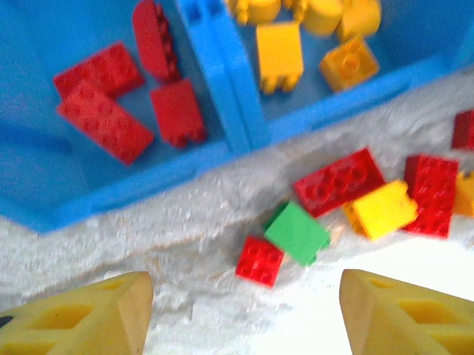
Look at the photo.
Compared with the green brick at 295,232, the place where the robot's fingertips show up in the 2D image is lower.
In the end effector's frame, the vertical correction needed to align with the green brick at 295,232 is 5.6 centimetres down.
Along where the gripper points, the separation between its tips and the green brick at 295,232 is 10.7 centimetres.
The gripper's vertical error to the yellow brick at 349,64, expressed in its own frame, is 5.4 centimetres up.
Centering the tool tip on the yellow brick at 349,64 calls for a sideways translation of 8.2 centimetres to the right.
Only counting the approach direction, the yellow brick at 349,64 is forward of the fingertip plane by 17.4 centimetres.
